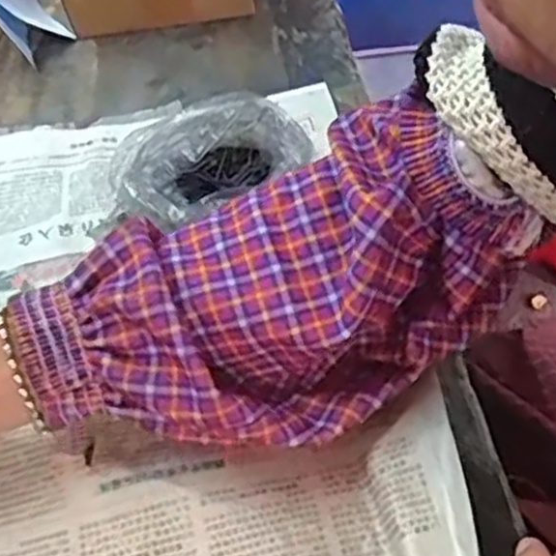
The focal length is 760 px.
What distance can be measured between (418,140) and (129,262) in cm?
13.7

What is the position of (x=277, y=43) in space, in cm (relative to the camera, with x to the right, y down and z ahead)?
(-0.1, -19.0, 61.5)

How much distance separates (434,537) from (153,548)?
12.6 centimetres

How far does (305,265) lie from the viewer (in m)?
0.348

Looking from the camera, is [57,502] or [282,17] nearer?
[57,502]

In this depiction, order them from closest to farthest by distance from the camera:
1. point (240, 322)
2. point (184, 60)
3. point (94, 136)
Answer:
point (240, 322) < point (94, 136) < point (184, 60)

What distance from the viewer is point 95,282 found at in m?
0.350

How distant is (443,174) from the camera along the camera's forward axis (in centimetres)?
30.9

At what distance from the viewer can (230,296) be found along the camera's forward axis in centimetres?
33.9

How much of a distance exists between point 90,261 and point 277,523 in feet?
0.480

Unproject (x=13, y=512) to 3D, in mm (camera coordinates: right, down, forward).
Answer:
(-126, 112, 368)

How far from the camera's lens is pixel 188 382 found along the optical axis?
327 mm

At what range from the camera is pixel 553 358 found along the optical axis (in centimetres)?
51.3

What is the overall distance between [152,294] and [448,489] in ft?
0.511

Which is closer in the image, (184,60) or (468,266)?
(468,266)

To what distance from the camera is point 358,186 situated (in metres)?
0.322

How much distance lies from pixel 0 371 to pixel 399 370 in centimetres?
18.4

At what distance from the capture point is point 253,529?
347 millimetres

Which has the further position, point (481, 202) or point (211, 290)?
point (211, 290)

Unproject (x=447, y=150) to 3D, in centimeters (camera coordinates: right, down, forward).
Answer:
(6.9, -5.2, 30.5)

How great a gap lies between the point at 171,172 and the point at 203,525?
0.711 feet

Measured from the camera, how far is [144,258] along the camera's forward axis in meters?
0.336

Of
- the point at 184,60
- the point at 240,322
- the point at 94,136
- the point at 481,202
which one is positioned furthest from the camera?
the point at 184,60
